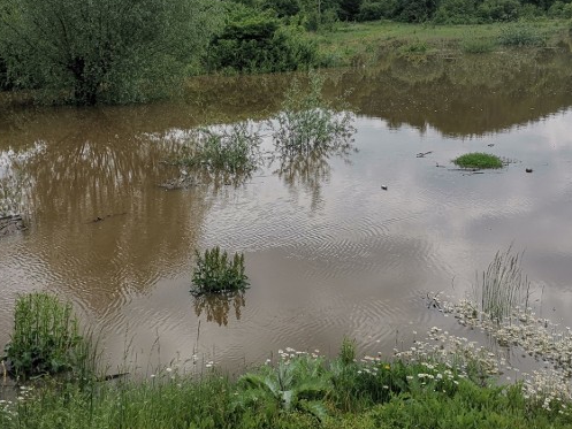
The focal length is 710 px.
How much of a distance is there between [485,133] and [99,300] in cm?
1404

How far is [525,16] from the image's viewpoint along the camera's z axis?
5866cm

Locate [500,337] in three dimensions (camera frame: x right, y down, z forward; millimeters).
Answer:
(2412, 1384, 8331)

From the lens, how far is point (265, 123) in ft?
68.6

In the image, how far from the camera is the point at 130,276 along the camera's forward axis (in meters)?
10.2

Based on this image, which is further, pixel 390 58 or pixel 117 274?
pixel 390 58

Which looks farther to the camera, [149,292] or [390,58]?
[390,58]

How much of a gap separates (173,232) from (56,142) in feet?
26.8

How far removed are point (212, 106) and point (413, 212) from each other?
12.2m

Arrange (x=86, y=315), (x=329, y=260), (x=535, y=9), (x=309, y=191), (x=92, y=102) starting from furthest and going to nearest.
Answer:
(x=535, y=9) → (x=92, y=102) → (x=309, y=191) → (x=329, y=260) → (x=86, y=315)

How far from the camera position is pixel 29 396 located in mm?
6312

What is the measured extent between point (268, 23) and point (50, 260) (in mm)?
23619

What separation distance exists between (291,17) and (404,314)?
40588mm

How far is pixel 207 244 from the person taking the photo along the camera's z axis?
1148cm

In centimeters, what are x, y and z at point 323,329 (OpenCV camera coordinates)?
(44, 136, 857)

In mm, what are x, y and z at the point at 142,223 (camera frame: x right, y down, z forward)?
(-2551, 164, 12450)

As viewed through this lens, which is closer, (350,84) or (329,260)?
(329,260)

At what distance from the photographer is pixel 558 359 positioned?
25.7 feet

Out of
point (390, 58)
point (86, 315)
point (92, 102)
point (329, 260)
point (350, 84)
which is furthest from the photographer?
point (390, 58)

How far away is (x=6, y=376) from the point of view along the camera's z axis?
7.01m

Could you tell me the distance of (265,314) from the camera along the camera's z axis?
29.5 ft

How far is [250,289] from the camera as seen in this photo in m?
9.71

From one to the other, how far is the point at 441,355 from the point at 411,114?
1696 centimetres
